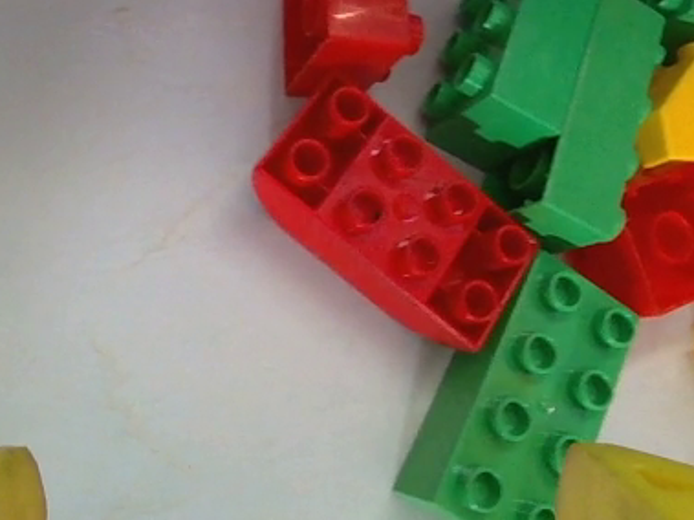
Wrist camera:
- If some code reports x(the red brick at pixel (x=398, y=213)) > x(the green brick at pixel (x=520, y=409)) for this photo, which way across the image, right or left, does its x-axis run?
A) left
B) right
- A
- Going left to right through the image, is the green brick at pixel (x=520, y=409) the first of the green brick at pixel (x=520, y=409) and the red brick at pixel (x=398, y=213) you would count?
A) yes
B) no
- B
